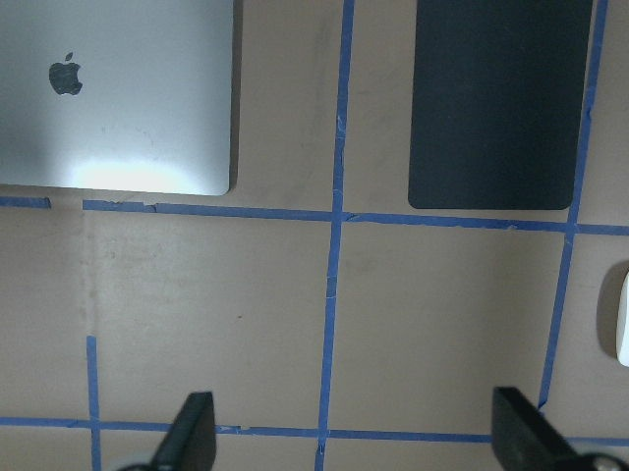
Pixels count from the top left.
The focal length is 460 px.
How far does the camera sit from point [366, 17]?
roughly 0.424 meters
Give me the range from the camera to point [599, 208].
roughly 0.461 meters
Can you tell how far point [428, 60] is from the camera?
roughly 0.430 meters
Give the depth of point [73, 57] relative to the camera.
roughly 0.420 meters
